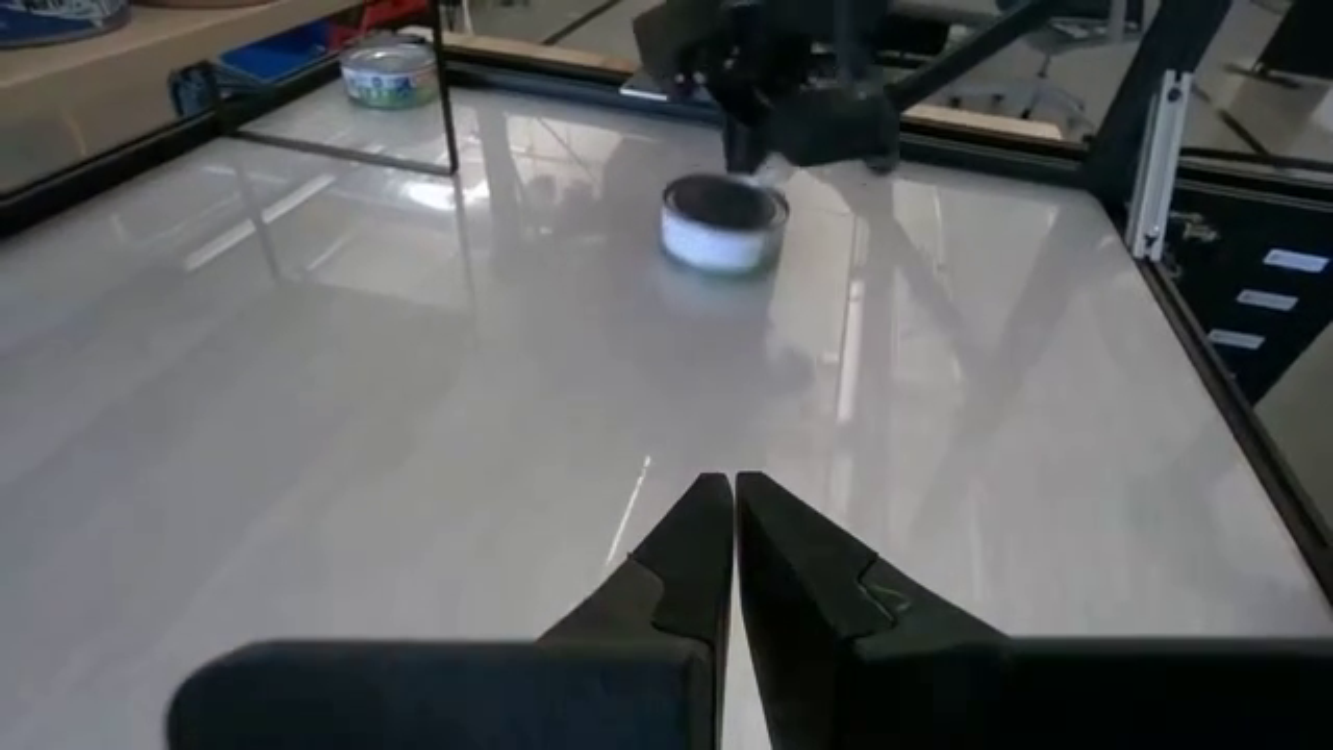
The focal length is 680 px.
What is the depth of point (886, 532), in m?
0.298
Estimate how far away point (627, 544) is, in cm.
28.3
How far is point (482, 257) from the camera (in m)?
0.440
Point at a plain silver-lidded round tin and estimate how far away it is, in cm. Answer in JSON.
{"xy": [723, 215], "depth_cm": 44.5}
